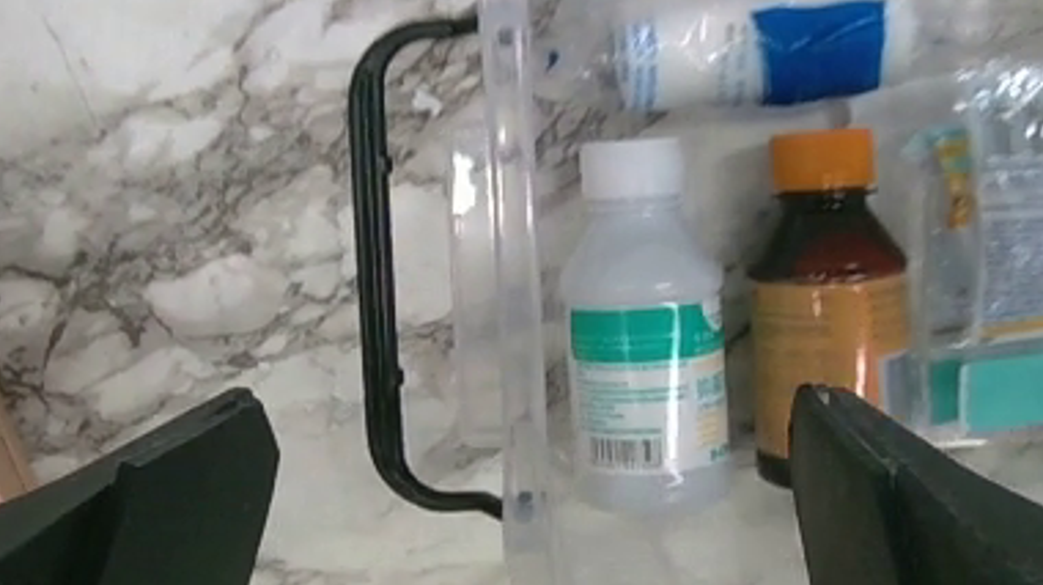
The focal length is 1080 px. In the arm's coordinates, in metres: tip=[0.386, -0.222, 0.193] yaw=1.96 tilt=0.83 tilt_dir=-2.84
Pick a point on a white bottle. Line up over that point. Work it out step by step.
White bottle: at (640, 289)
Going straight down, the gripper lands at: (501, 312)
Offset right in the picture: about 0.035 m
Offset up in the picture: about 0.008 m
Picture right, in the arm's axes = (cos(yaw), sin(yaw)) = (cos(1.96), sin(1.96)) = (-0.379, 0.925)
Picture up, in the arm's axes = (-sin(yaw), cos(yaw)) = (-0.925, -0.379)
Move = offset right * picture right + offset up * picture up = 0.035 * (-0.379, 0.925) + 0.008 * (-0.925, -0.379) = (-0.021, 0.029) m
Target = tip + move = (0.386, -0.222) + (-0.021, 0.029) = (0.365, -0.193) m
Length of the move = sqrt((-0.021)^2 + 0.029^2) = 0.036 m
Lined up to begin with (within 0.02 m)? 0.036 >= 0.02, so no
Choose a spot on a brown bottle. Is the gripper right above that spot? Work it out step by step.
Brown bottle: at (830, 276)
Going straight down, the gripper lands at: (501, 312)
Offset right in the picture: about 0.086 m
Offset up in the picture: about 0.011 m
Picture right, in the arm's axes = (cos(yaw), sin(yaw)) = (cos(1.96), sin(1.96)) = (-0.379, 0.925)
Picture up, in the arm's axes = (-sin(yaw), cos(yaw)) = (-0.925, -0.379)
Move = offset right * picture right + offset up * picture up = 0.086 * (-0.379, 0.925) + 0.011 * (-0.925, -0.379) = (-0.043, 0.075) m
Target = tip + move = (0.386, -0.222) + (-0.043, 0.075) = (0.343, -0.147) m
Length of the move = sqrt((-0.043)^2 + 0.075^2) = 0.086 m
Lined up (within 0.02 m)? 0.086 >= 0.02, so no
